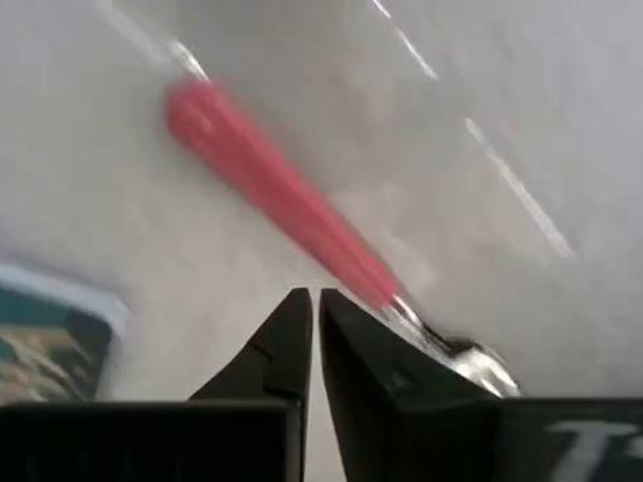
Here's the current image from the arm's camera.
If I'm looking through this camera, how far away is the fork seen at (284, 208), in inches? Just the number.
6.0
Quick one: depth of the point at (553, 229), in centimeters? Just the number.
19.1
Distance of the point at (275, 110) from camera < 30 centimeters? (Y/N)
Y
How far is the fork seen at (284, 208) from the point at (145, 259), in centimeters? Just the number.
5.6
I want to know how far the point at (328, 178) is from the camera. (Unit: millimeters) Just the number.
154
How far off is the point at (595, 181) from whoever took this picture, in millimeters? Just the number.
183
